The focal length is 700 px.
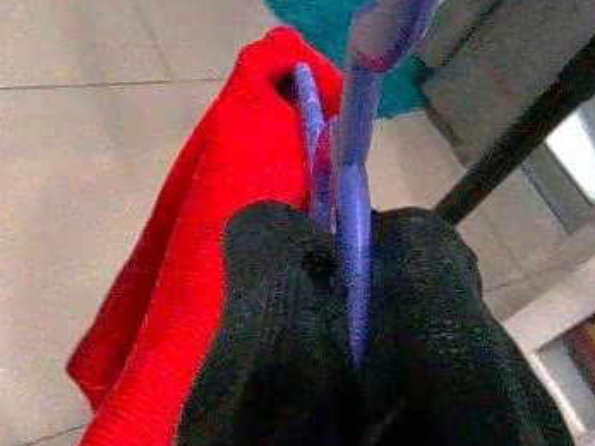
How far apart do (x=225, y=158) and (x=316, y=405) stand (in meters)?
0.081

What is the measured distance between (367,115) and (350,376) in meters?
0.034

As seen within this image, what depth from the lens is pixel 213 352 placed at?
0.225 ft

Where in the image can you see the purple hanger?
[402, 21]

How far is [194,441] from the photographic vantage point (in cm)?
6.3

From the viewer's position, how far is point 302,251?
0.253ft

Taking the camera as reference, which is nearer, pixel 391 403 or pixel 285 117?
pixel 391 403

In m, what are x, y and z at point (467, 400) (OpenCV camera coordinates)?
(0.015, 0.016, 0.062)

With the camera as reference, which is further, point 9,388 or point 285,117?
point 9,388

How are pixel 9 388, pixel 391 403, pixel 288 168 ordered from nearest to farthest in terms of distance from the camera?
pixel 391 403, pixel 288 168, pixel 9 388

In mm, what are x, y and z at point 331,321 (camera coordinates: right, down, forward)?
(3, 10, 72)

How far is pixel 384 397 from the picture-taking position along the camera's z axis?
6.8 centimetres

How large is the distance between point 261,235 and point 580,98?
38.8cm

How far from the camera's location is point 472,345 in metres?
0.067

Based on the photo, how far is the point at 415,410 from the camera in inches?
2.54

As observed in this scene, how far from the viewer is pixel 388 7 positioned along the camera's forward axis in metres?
0.066

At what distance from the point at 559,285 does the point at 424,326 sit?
985 millimetres

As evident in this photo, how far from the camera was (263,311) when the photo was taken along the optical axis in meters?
0.069
